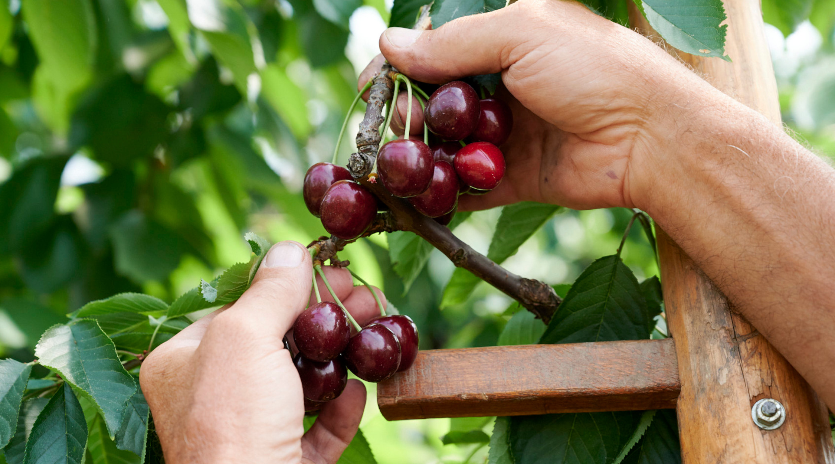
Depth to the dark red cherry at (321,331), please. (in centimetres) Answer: The camera is 29.9cm from the dark red cherry at (321,331).
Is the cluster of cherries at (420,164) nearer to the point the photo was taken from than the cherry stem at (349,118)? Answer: Yep.
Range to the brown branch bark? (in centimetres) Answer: That's 34.2cm.
